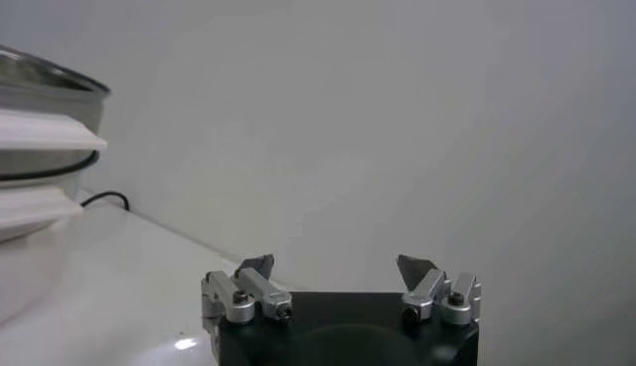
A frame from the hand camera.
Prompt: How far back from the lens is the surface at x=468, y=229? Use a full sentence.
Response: The camera is separated from the surface at x=468, y=229 by 0.466 meters.

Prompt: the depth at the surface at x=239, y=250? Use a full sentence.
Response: The surface at x=239, y=250 lies at roughly 0.550 meters from the camera.

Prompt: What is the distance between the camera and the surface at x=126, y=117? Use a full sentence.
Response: From the viewpoint of this photo, the surface at x=126, y=117 is 0.575 meters away.

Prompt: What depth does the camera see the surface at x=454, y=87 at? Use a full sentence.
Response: From the lens, the surface at x=454, y=87 is about 0.448 meters away.

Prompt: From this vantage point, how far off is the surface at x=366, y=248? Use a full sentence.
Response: The surface at x=366, y=248 lies at roughly 0.502 meters from the camera.

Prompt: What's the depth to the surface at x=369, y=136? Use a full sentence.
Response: The distance from the camera to the surface at x=369, y=136 is 0.482 meters.

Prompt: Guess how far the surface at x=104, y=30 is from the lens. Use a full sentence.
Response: In camera coordinates, the surface at x=104, y=30 has a depth of 0.570 meters.

